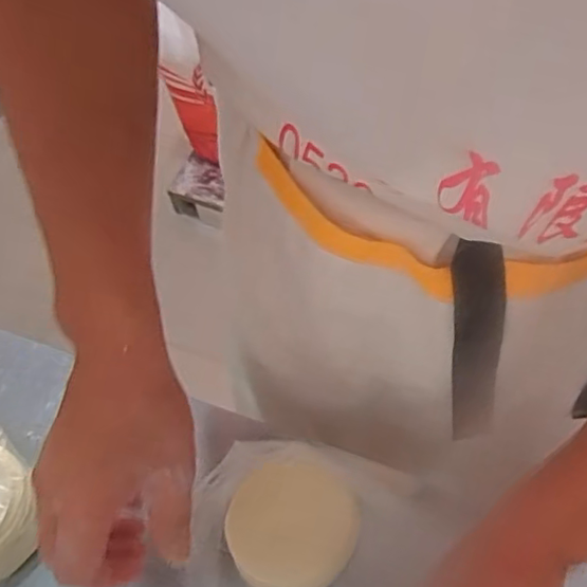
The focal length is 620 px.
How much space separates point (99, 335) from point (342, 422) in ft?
1.03

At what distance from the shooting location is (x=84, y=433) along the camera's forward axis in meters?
0.34

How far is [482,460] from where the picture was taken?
0.55m

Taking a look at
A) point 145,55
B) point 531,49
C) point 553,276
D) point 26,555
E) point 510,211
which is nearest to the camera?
point 531,49

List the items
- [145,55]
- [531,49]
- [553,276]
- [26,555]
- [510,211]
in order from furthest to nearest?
[26,555] → [145,55] → [553,276] → [510,211] → [531,49]

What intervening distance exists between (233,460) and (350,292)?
0.500ft

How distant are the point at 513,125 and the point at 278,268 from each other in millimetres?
248

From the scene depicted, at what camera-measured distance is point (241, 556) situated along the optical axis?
421 mm

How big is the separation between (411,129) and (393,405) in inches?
11.95

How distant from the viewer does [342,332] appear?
17.86 inches

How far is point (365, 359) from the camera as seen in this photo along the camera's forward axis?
1.522 ft

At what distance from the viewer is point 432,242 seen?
1.120 ft

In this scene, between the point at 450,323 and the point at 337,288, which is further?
the point at 337,288

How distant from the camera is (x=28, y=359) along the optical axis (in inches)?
23.42

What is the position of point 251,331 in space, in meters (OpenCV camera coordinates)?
(-0.033, 0.035, 0.539)

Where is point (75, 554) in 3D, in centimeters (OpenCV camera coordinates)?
(-11.7, 14.4, 34.0)

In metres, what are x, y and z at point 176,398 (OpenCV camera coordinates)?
(-0.063, 0.059, 0.349)

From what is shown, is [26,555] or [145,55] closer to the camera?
[145,55]

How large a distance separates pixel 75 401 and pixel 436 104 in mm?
235

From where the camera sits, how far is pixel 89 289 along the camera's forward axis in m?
0.35

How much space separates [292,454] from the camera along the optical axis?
450mm

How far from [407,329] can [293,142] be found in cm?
13.5
